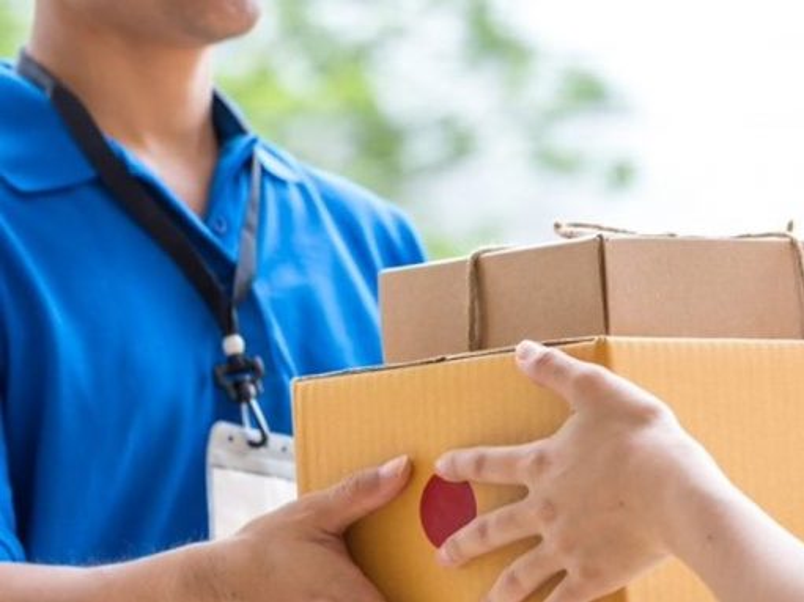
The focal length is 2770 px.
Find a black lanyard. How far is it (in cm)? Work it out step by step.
Location: (177, 244)
Edge pixels: (25, 52), (268, 433)
Apparent span = √((268 - 25)² + (433 - 52)²) = 452 px
Real span ≈ 28.6 cm
Depth = focal length · real span / apparent span = 2770 · 28.6 / 452 = 175.3 cm
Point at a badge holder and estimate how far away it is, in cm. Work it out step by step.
Location: (246, 451)
Edge pixels: (239, 335), (246, 522)
Apparent span = √((246 - 239)² + (522 - 335)²) = 187 px
Real span ≈ 11.7 cm
Depth = focal length · real span / apparent span = 2770 · 11.7 / 187 = 173.3 cm
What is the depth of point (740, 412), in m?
1.48
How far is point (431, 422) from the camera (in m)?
1.50
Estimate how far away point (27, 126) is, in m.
1.77
